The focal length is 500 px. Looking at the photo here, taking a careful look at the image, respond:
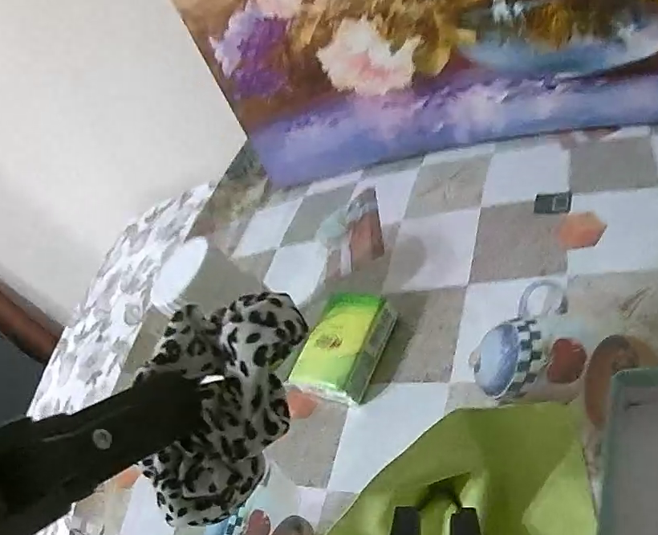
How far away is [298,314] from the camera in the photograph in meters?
0.15

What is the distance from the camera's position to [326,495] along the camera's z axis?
253mm

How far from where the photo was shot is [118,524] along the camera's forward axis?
12.92 inches

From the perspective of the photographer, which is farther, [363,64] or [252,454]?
[363,64]

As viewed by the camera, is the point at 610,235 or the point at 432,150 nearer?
the point at 610,235

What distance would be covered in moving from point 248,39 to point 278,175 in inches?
5.73

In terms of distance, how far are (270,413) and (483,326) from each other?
16.3 cm

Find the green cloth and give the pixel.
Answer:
(500, 469)

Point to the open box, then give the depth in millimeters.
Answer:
[611, 469], 158 millimeters

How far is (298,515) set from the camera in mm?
254

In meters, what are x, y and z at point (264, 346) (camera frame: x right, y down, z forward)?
(-0.019, 0.022, 0.141)

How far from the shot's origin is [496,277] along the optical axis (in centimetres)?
28.4

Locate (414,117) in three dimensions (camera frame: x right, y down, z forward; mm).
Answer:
(65, -127, 397)

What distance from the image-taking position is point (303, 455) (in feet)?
0.92

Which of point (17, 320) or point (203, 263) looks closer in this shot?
point (203, 263)

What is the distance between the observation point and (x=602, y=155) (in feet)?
1.00

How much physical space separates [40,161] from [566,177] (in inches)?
32.91

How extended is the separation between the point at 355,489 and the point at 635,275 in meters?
0.19

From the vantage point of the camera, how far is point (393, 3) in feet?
1.12
